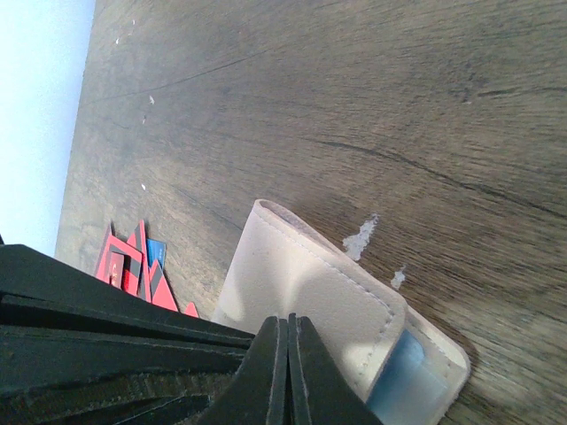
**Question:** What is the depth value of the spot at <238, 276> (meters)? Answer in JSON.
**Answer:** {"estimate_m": 0.12}

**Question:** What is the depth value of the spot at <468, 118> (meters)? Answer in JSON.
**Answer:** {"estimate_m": 0.08}

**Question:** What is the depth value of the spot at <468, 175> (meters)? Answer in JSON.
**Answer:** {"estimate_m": 0.08}

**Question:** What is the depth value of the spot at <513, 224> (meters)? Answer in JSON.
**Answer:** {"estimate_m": 0.07}

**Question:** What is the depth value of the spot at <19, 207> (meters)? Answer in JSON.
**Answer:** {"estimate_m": 0.60}

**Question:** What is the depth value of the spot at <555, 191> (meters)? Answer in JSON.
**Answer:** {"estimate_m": 0.07}

